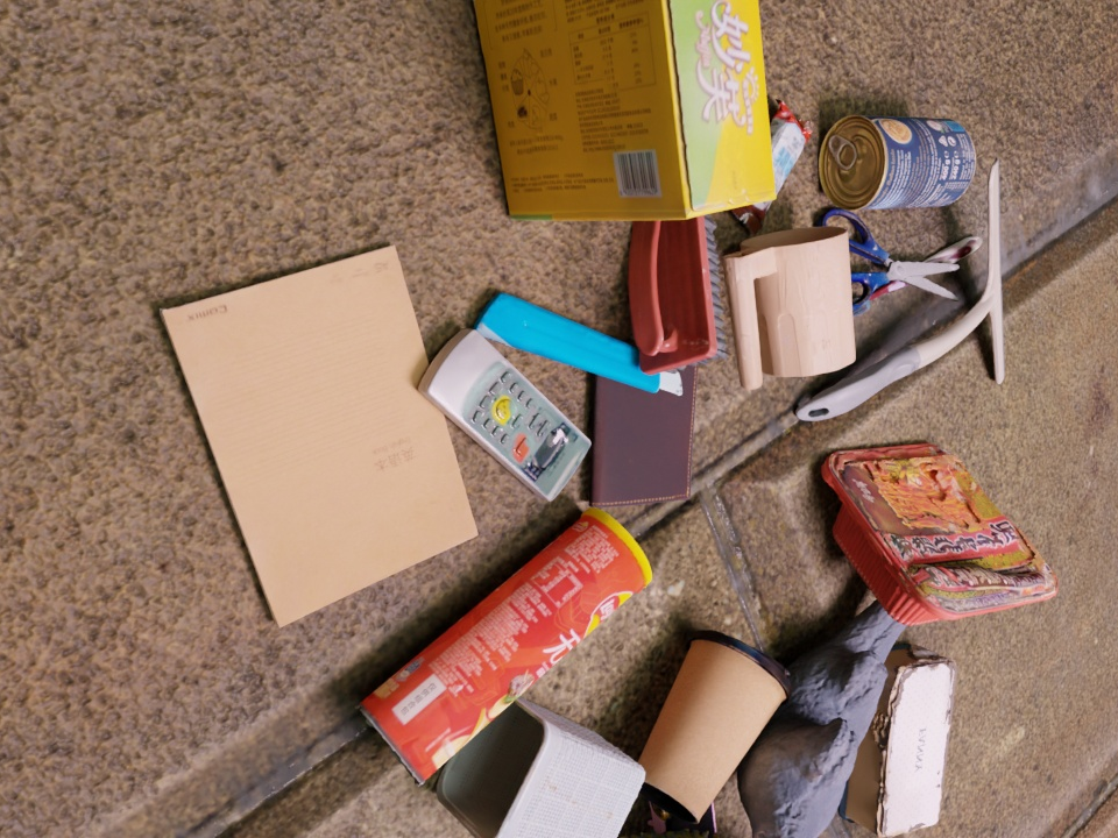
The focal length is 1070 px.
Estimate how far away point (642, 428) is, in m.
0.806
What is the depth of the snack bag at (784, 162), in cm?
84.3
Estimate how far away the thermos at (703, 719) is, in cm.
83.4
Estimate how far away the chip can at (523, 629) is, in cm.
74.5
